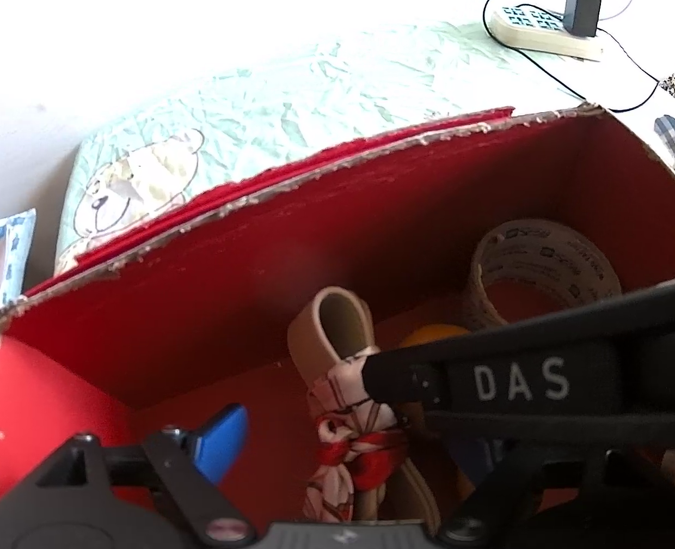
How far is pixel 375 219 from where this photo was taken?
0.17m

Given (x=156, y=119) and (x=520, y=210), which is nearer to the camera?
(x=520, y=210)

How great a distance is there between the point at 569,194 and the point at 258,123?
30.3cm

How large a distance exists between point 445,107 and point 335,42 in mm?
212

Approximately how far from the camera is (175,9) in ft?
1.26

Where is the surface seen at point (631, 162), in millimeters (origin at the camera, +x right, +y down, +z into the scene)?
(134, -56, 146)

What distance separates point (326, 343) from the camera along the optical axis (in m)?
0.16

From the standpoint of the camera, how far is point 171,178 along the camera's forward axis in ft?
1.17

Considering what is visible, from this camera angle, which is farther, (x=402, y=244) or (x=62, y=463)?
(x=402, y=244)

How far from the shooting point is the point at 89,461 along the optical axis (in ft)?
0.25

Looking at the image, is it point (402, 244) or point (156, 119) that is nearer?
point (402, 244)

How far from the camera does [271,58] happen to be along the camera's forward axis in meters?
0.48

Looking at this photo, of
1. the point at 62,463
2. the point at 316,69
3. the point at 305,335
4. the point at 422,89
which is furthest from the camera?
the point at 316,69

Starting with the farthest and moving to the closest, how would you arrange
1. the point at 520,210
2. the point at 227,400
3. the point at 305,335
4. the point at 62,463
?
the point at 227,400 → the point at 520,210 → the point at 305,335 → the point at 62,463

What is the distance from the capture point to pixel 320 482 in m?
0.15

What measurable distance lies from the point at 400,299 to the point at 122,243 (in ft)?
0.51

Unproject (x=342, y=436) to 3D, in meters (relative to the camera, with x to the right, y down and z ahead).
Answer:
(0.002, 0.065, 0.154)

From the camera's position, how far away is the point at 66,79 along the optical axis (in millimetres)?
383

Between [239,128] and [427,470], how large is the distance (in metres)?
0.35

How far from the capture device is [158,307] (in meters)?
0.16

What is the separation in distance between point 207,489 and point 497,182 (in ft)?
0.56

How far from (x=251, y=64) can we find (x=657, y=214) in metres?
0.49

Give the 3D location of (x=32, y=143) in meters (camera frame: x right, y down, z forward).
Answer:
(-0.415, -0.190, 0.416)
